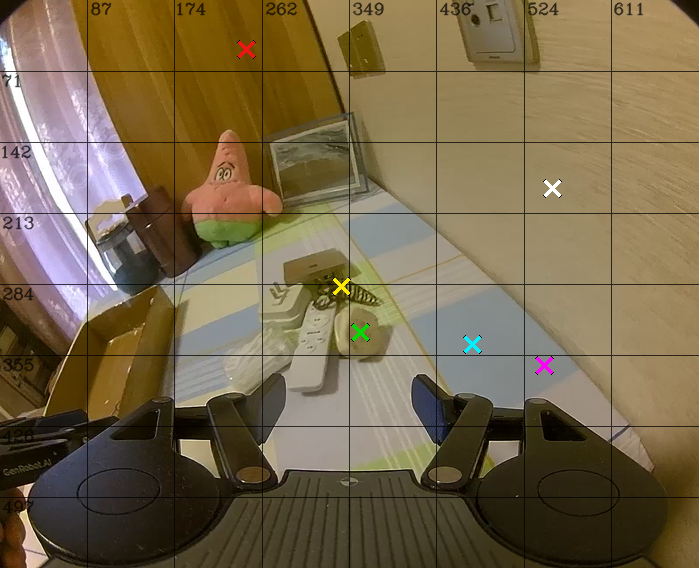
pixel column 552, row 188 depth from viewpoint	20.8 centimeters.
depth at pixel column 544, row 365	26.2 centimeters.
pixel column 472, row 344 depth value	30.9 centimeters.
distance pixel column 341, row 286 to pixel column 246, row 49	57.3 centimeters.
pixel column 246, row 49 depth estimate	52.2 centimeters.
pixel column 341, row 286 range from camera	42.0 centimeters.
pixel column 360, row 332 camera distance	32.6 centimeters.
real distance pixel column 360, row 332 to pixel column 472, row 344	11.3 centimeters.
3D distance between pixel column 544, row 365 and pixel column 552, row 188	15.9 centimeters.
